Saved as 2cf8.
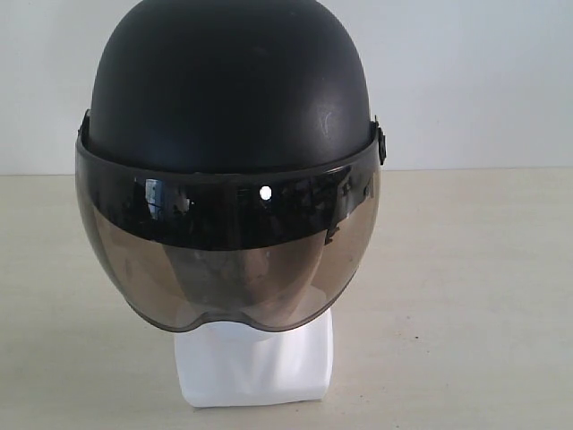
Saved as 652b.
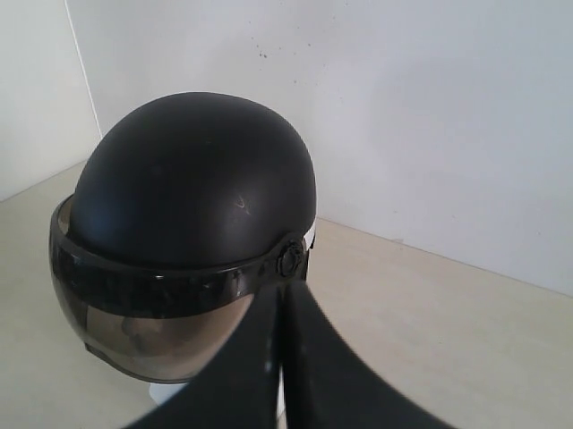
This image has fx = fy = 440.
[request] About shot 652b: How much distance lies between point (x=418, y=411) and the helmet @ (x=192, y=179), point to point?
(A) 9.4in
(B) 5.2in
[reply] A
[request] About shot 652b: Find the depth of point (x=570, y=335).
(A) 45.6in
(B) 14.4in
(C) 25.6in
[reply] C
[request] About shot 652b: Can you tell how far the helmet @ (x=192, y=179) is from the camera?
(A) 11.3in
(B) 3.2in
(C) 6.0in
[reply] A
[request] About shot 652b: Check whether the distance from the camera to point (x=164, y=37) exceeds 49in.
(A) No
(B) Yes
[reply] A
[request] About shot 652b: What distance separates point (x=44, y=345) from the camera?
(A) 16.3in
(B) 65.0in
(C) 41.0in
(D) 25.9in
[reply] D
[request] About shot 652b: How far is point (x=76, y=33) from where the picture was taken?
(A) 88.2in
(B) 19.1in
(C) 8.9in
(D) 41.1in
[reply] D
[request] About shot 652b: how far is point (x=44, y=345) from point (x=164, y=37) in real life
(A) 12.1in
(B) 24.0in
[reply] B
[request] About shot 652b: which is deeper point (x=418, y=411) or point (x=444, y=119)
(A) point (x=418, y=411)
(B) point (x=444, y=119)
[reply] B
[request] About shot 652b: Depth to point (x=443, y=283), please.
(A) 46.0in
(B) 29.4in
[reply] B
